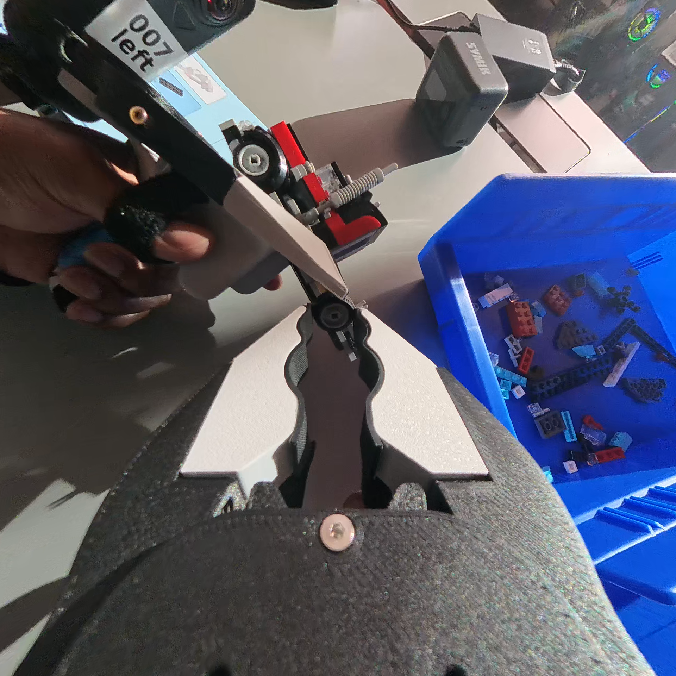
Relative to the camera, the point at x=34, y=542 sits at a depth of 0.155 m.
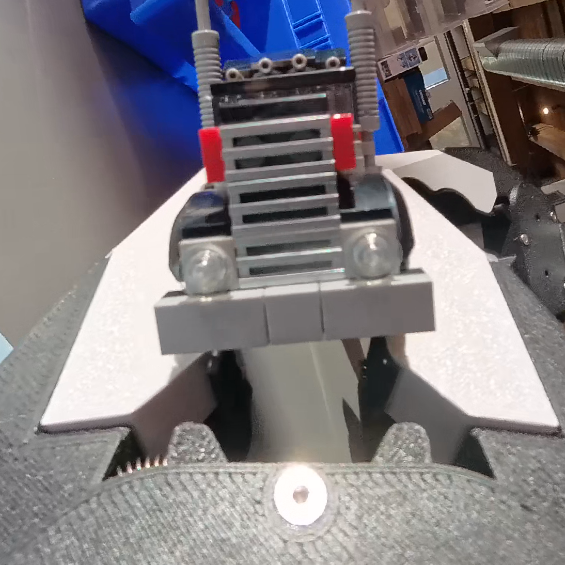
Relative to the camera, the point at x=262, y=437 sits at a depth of 0.208 m.
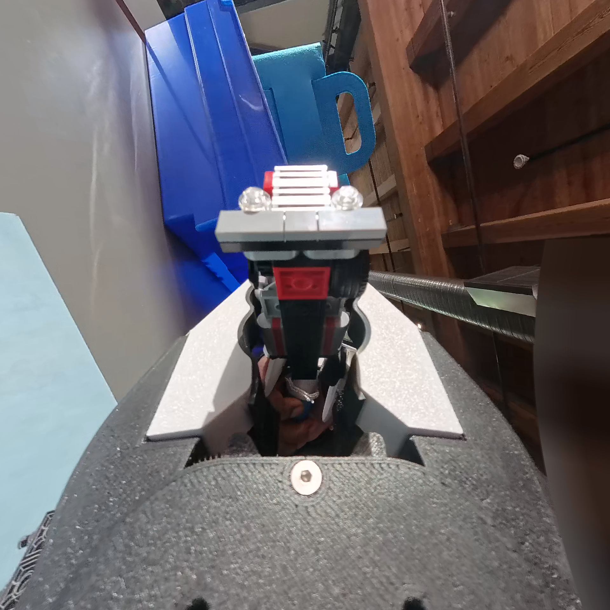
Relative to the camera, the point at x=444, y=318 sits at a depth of 3.993 m.
